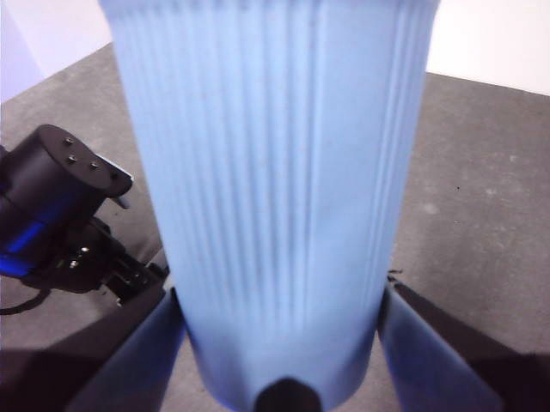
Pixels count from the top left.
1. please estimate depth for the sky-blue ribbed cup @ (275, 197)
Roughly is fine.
7cm
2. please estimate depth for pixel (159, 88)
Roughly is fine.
7cm
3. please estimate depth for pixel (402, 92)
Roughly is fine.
7cm
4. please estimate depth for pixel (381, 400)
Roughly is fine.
35cm
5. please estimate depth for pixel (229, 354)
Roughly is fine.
10cm
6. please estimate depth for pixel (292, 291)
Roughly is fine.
8cm
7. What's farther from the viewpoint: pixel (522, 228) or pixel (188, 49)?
pixel (522, 228)
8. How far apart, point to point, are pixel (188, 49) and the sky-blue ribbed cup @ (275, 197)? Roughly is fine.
3cm
